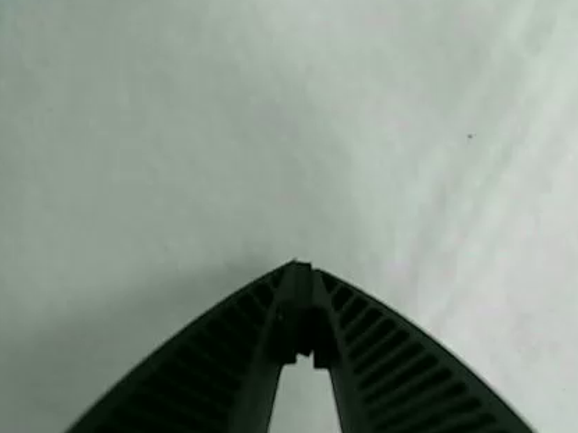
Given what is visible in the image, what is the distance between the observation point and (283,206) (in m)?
0.135

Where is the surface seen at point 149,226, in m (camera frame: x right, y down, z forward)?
(-0.031, 0.002, 0.142)

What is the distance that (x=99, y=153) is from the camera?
142 mm

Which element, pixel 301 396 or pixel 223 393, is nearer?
pixel 223 393

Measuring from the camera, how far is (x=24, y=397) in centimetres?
15.4

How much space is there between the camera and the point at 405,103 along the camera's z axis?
0.127m

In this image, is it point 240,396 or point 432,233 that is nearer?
point 240,396

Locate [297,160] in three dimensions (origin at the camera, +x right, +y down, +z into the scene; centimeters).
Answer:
(0.2, -1.2, 13.3)

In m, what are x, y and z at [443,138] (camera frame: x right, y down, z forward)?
(0.032, -0.016, 0.126)

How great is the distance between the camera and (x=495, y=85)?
4.84 inches

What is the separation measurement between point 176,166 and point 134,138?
0.011 meters

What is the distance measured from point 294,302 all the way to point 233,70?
5.2 centimetres

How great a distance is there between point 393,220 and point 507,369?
3.9 cm

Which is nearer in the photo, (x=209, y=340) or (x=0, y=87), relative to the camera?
(x=209, y=340)

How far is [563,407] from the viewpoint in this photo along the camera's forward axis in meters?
0.128

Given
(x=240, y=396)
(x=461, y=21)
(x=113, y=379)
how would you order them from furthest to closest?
(x=113, y=379), (x=461, y=21), (x=240, y=396)

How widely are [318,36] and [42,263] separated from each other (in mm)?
80

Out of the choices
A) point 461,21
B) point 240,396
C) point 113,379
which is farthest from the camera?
point 113,379

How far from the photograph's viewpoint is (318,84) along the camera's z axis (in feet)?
0.427

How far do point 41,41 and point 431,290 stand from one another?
0.100 meters

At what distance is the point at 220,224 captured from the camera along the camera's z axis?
0.138m

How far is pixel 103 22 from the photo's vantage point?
13.8cm
